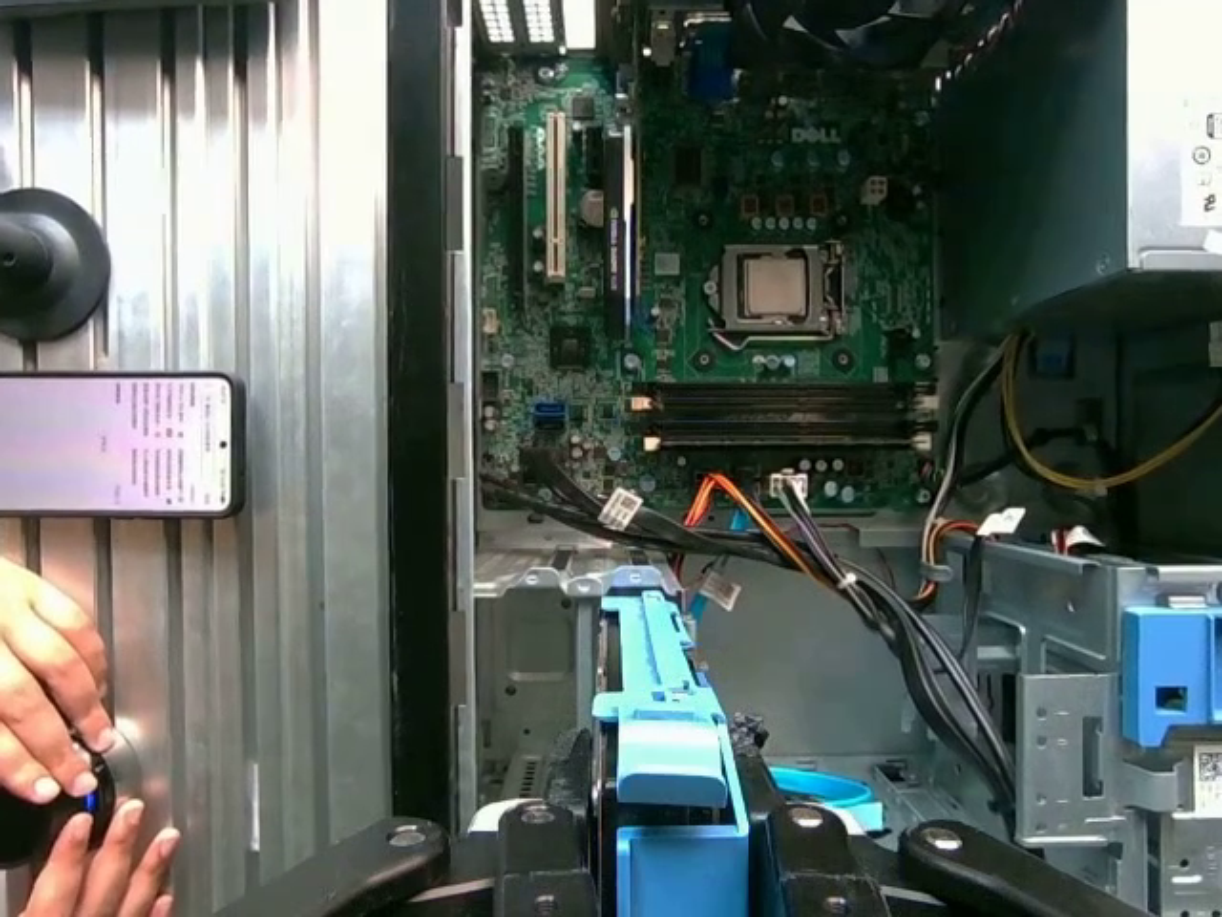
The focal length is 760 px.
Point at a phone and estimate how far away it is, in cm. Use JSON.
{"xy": [96, 444], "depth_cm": 40.6}
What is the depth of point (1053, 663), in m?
0.302
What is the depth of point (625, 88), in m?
0.343
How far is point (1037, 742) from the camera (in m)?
0.261
